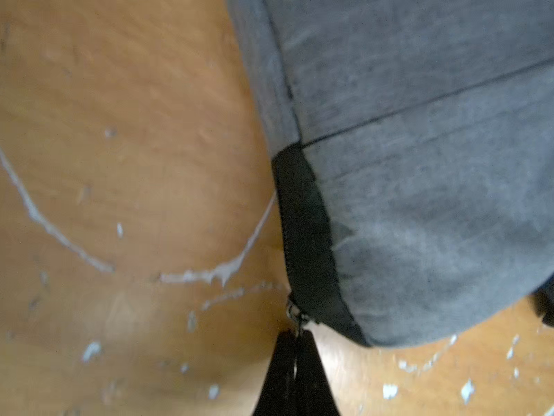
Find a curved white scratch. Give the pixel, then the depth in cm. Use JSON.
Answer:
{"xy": [35, 214], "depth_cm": 7.7}

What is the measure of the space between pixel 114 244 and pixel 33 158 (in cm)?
3.4

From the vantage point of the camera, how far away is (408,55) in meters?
0.07

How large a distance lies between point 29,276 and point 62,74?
0.06 meters

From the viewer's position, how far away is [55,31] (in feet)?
0.24

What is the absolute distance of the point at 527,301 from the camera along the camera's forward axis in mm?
126

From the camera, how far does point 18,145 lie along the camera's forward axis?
7.4cm

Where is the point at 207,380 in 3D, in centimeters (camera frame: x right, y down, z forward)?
(-2.7, 6.4, 9.3)

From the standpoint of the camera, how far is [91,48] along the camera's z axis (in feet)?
0.25

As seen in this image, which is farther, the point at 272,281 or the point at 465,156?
the point at 272,281

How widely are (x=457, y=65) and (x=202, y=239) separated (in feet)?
0.32

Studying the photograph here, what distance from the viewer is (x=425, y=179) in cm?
7.0

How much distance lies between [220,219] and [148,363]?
56mm

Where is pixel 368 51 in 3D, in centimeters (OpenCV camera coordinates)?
(2.6, -4.2, 6.6)

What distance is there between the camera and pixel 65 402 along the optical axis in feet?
0.27

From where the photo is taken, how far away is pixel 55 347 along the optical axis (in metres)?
0.08
